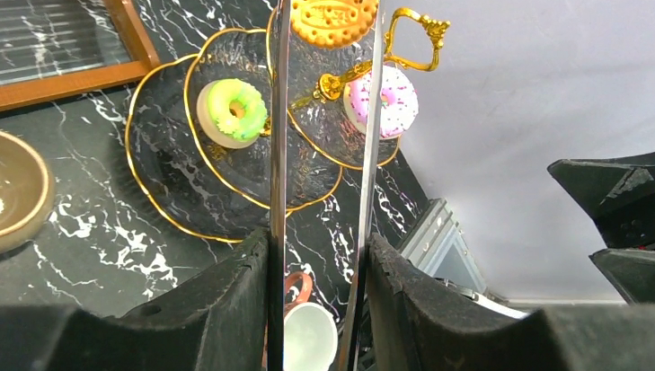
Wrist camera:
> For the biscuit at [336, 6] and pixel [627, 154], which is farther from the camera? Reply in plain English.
Depth comparison of the biscuit at [336, 6] and pixel [627, 154]: the farther is pixel [627, 154].
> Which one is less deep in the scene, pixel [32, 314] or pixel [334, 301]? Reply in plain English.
Of pixel [32, 314] and pixel [334, 301], the camera is closer to pixel [32, 314].
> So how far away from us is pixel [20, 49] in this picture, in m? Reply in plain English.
From where the picture was taken, pixel [20, 49] is about 0.382 meters away.
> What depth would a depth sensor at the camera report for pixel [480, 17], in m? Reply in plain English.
The photo places pixel [480, 17] at a depth of 0.597 meters.
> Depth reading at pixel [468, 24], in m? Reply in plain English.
Pixel [468, 24] appears at a camera distance of 0.612 meters.
